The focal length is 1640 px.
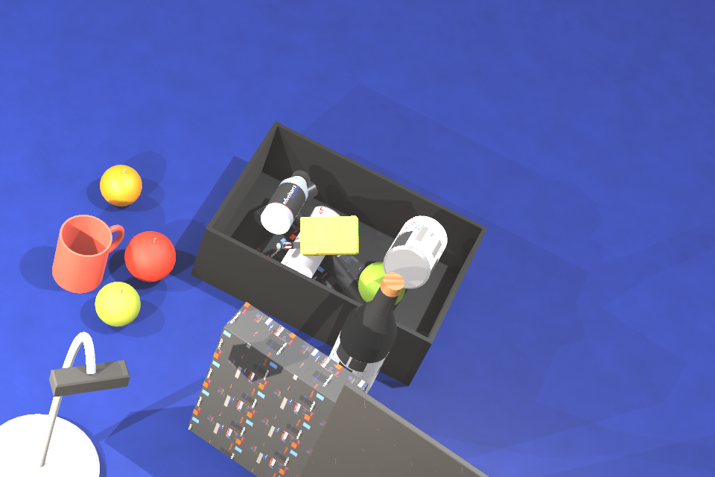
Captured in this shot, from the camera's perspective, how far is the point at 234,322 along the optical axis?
2.192m

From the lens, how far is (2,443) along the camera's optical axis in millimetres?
2274

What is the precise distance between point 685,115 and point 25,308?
1321 mm

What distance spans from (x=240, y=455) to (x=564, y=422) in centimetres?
53.9

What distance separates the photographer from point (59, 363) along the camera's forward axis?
239.6 cm

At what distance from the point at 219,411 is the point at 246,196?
476mm

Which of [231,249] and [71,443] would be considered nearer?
[71,443]

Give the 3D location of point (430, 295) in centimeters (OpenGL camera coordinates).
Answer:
(11.7, -9.2, -265.1)

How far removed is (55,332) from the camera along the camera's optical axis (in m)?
2.426

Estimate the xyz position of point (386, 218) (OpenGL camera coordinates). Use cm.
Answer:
(4.7, 3.2, -267.8)

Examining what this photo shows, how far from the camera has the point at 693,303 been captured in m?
2.797

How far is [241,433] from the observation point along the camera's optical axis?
231.9 centimetres

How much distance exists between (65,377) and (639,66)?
1.560 m

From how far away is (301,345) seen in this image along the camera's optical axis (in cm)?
219.8

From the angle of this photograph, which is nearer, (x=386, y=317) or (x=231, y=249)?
(x=386, y=317)

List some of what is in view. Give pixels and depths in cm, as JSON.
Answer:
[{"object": "battery", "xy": [288, 245], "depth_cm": 251.5}, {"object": "bottle", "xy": [286, 203], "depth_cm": 252.6}]

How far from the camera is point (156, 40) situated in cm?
283.3

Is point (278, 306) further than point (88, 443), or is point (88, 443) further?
point (278, 306)
